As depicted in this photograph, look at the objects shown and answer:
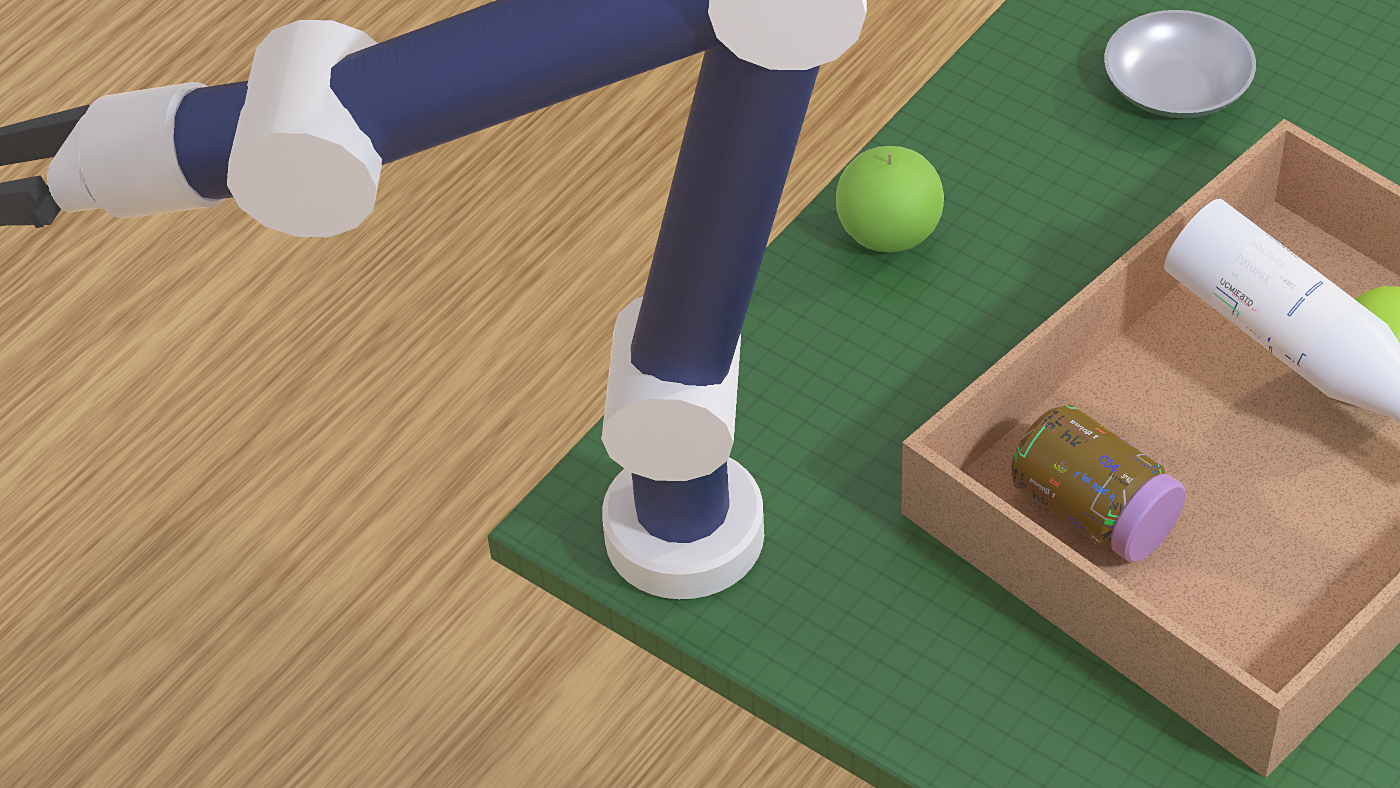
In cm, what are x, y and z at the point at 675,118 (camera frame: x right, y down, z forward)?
(-2.7, -30.7, 306.2)

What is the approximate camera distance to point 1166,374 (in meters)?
1.886

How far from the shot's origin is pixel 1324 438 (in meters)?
1.843

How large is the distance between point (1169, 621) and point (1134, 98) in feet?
1.671

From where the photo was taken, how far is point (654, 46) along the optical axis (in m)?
1.424

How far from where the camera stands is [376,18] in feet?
10.473

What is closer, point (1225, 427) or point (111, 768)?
point (1225, 427)

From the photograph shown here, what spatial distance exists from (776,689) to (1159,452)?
31.7 cm

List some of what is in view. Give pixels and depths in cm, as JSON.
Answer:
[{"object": "bowl", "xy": [1180, 63], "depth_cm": 208.1}]

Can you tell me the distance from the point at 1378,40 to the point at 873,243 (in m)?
0.452

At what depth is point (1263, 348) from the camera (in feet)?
6.223

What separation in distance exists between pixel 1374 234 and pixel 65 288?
153.3 cm

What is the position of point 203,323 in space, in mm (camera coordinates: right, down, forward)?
(-524, -74, 2896)

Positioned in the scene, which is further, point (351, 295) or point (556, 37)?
point (351, 295)

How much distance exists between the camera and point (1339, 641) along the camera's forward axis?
165.1 cm

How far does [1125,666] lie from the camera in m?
1.724

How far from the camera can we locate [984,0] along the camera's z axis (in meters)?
3.164
